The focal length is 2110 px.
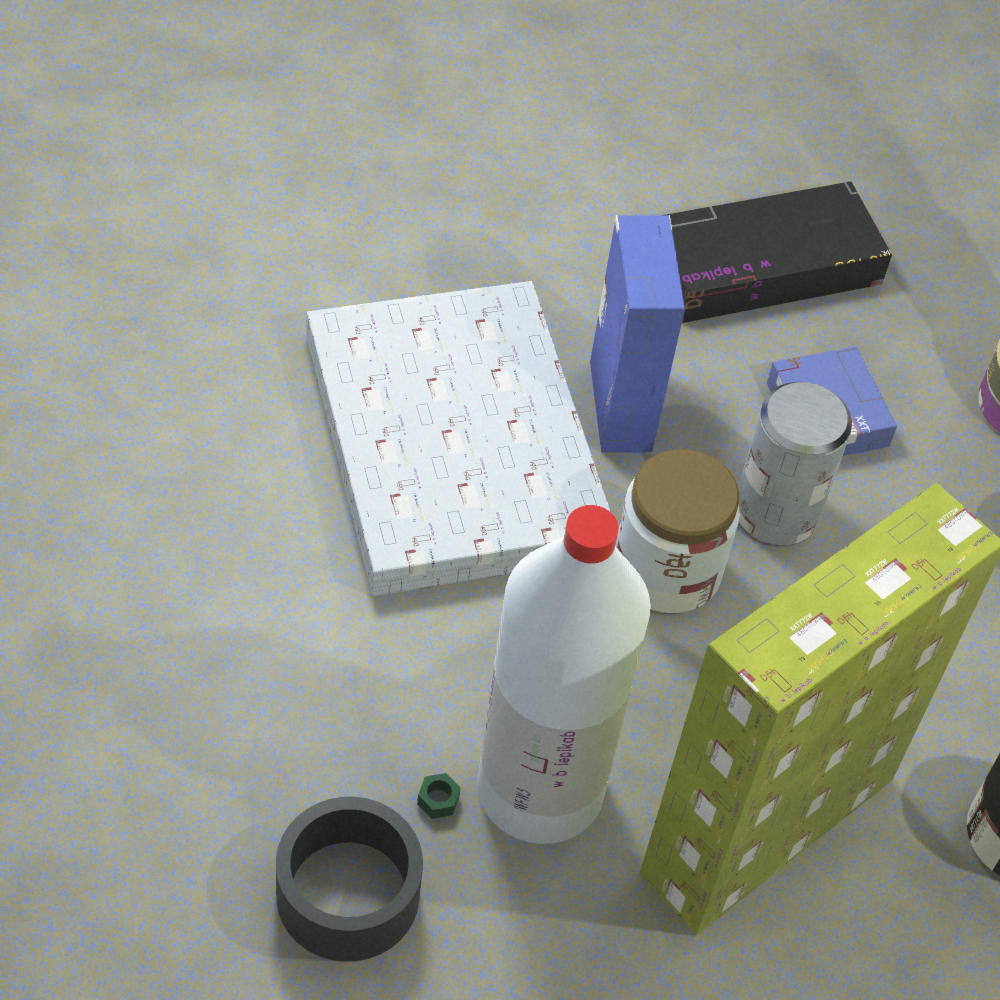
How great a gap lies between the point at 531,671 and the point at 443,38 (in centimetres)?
81.3

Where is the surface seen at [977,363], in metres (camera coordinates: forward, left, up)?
(1.709, -0.387, 0.111)

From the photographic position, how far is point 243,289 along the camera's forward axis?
169.3 cm

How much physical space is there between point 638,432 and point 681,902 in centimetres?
38.6

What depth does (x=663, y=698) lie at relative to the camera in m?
1.500

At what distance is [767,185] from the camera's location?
180.9 cm

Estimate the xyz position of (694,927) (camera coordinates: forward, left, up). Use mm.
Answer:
(1389, -128, -282)

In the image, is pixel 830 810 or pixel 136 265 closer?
pixel 830 810

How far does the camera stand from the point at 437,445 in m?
1.575

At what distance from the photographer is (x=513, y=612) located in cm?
124.9

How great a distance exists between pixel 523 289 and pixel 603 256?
0.105m

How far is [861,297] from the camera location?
174.1 centimetres

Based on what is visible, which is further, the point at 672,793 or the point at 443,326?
the point at 443,326

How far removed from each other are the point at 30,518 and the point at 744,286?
0.591m

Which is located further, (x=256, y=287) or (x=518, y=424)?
(x=256, y=287)

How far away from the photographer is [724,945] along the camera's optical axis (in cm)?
139.2

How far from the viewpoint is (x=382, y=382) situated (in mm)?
1606
